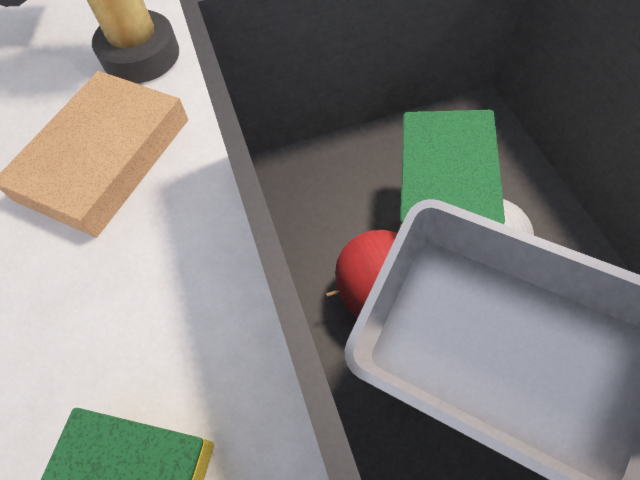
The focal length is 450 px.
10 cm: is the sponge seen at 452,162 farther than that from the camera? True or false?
True.

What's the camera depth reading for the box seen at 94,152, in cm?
The box seen at 94,152 sits about 42.6 cm away.

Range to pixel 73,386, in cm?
The depth is 35.6 cm.

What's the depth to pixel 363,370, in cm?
The camera is 22.8 cm from pixel 363,370.

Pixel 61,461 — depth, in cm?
Depth: 29.7 cm.

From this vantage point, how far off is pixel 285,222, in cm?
Close to 41.6 cm.

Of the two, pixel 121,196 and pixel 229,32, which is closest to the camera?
Pretty sure it's pixel 229,32.

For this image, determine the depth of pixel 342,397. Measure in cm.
I'd say 34.1 cm.

